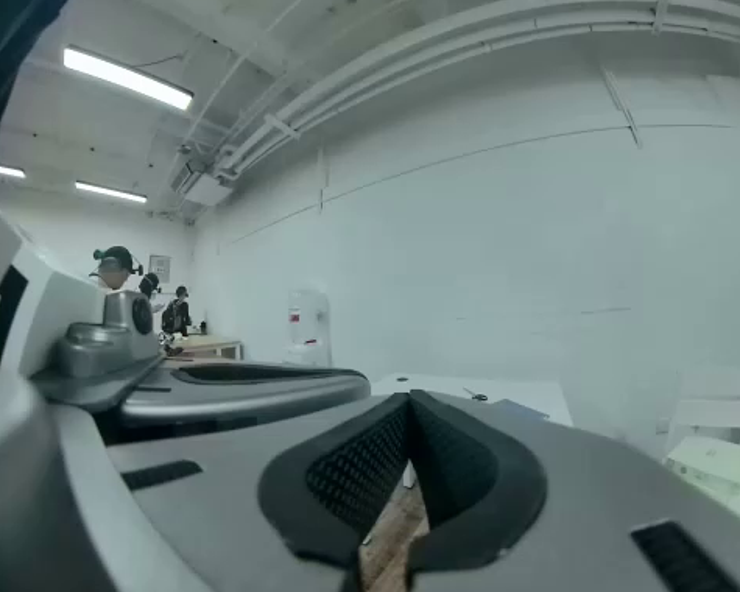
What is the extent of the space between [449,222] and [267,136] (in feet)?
6.639

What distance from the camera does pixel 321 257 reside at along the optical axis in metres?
2.121

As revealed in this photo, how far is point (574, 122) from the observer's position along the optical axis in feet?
2.949

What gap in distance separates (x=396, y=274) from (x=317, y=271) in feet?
2.747

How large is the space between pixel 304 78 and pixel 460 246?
2.149 meters

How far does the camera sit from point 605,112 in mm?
765

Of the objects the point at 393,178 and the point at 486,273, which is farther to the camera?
the point at 393,178

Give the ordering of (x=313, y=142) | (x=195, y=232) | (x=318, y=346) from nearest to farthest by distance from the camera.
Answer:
1. (x=318, y=346)
2. (x=313, y=142)
3. (x=195, y=232)

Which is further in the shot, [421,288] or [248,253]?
[248,253]

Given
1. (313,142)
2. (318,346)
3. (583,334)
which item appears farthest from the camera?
(313,142)

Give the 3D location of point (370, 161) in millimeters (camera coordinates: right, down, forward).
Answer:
(-27, -1132, 1815)

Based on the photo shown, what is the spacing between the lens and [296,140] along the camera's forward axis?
2480 millimetres

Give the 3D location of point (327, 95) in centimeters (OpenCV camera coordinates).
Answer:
(-39.5, -157.5, 152.4)

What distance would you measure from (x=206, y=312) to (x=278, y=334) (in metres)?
2.429

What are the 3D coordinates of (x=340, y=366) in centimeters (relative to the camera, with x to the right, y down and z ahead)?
(-25.6, 59.7, 198.6)

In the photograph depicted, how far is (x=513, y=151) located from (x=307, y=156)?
207.2 cm

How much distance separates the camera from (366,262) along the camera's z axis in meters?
1.817

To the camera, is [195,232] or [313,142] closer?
[313,142]

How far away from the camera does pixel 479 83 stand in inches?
49.04

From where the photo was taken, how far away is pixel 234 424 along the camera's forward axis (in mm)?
73

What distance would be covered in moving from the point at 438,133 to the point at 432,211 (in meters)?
0.630

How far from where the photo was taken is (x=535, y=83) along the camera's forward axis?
100.7 cm

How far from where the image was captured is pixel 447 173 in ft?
4.651
